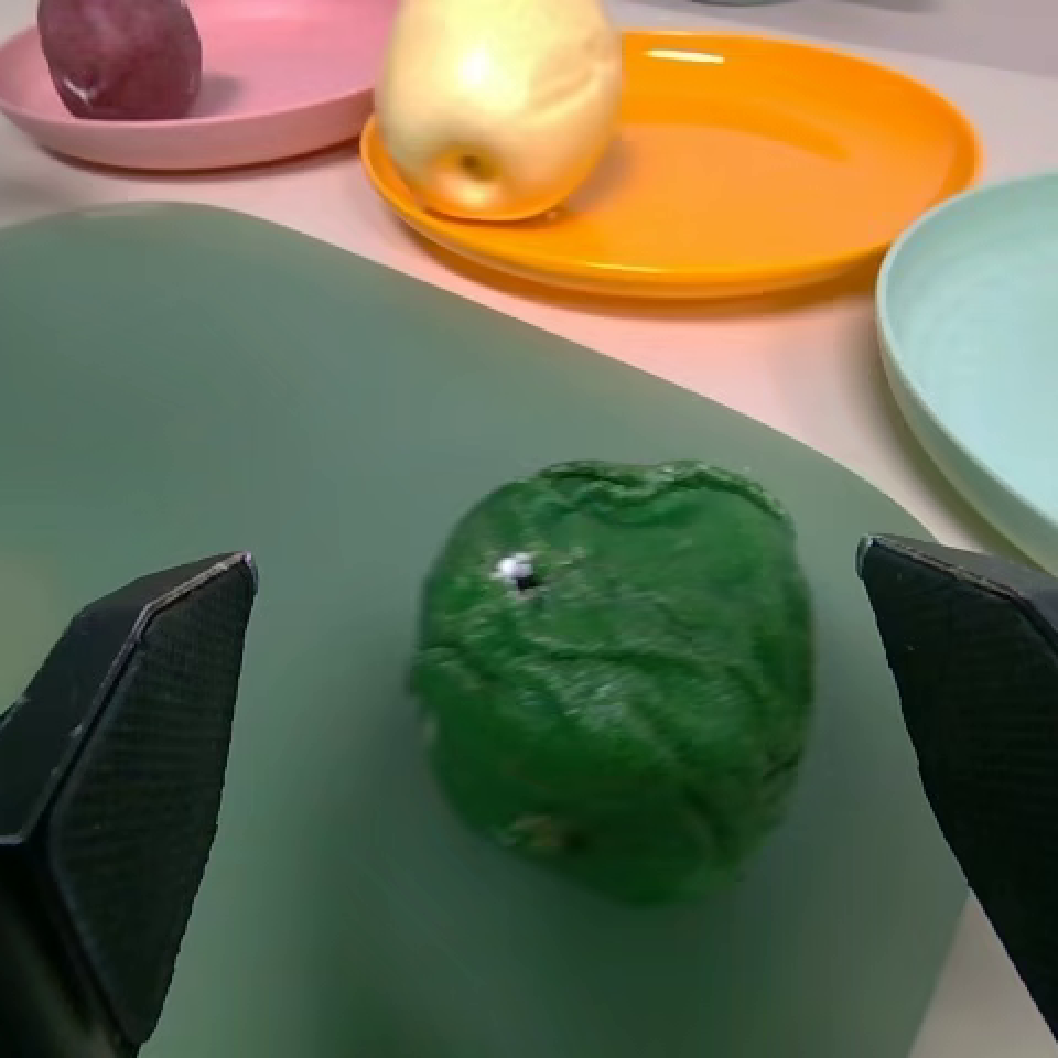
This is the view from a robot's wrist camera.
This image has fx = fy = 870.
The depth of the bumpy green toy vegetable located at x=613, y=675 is 9.8 centimeters.
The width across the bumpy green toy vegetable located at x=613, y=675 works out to 5.1 centimeters.
